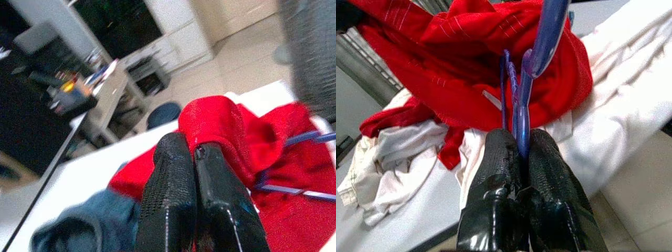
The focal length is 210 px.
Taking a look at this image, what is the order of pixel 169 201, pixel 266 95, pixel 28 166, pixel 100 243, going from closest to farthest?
pixel 169 201 < pixel 100 243 < pixel 266 95 < pixel 28 166

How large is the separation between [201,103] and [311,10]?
430 millimetres

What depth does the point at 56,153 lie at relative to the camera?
0.778 meters

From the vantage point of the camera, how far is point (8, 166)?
26.44 inches

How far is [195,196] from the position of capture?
61mm

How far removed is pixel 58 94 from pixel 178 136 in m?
1.021

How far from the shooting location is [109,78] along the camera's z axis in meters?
1.168

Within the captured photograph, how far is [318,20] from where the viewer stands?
0.394 meters

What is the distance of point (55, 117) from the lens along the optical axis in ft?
2.724

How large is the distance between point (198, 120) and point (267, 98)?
0.388 meters

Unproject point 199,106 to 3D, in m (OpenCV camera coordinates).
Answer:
(0.015, -0.011, 0.108)

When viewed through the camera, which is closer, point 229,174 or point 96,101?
point 229,174

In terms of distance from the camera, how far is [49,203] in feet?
1.897

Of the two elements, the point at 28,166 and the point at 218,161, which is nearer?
the point at 218,161

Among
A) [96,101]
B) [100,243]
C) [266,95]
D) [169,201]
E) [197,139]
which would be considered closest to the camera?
[169,201]

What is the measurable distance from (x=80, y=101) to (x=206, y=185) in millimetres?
970

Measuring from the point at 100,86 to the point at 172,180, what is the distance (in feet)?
3.650

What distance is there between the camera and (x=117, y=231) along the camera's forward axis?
212 millimetres

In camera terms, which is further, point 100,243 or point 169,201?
point 100,243

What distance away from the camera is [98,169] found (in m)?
0.572

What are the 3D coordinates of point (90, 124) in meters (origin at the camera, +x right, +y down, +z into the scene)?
(-0.365, -0.014, 0.980)

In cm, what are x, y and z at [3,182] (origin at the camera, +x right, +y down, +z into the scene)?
(-58.2, 19.2, 73.8)

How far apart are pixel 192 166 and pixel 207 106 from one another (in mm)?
46
